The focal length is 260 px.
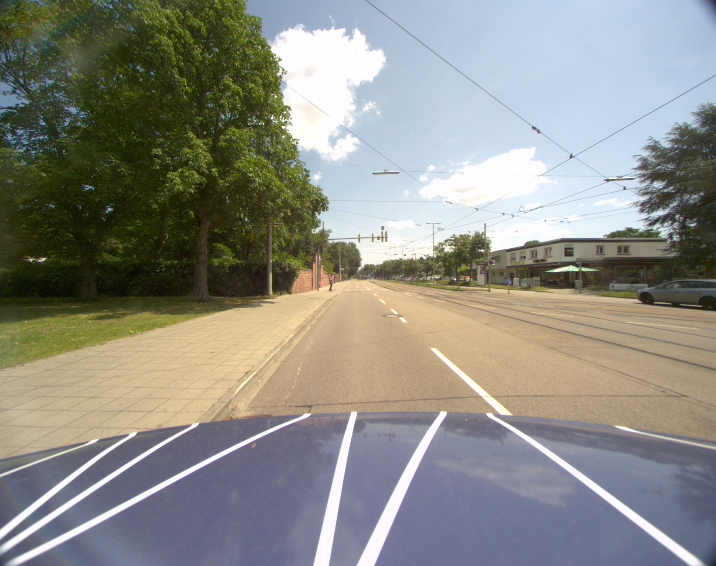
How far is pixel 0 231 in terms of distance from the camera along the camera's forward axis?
9.91 meters

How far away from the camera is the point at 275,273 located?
17.8 meters

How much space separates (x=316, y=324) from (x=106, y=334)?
5600 mm

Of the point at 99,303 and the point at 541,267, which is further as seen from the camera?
the point at 541,267

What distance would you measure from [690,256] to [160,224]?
50481mm

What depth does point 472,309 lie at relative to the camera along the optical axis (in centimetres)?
1194

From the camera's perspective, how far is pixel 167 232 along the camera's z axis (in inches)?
715

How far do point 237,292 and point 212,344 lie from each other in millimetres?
11742

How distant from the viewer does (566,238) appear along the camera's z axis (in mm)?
37316

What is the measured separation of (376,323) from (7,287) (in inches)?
940

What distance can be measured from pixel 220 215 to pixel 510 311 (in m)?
13.7

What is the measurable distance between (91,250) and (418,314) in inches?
647

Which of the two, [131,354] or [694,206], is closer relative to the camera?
[131,354]

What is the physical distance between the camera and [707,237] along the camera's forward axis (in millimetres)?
26422

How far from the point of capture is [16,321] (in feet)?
26.4

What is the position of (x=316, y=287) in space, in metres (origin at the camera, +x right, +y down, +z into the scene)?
(-4.59, 0.42, 29.11)

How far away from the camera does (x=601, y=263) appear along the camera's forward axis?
115 feet

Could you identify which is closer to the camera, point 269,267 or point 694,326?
point 694,326

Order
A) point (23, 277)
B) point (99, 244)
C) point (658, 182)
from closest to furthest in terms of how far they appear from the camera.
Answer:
point (99, 244) < point (23, 277) < point (658, 182)

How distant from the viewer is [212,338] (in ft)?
21.4

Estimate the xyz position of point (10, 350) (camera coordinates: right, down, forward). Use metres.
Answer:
(-6.94, 1.33, 5.18)

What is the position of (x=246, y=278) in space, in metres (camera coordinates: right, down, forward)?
(-7.41, -0.31, 17.37)

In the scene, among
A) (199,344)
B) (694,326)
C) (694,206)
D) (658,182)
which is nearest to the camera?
(199,344)
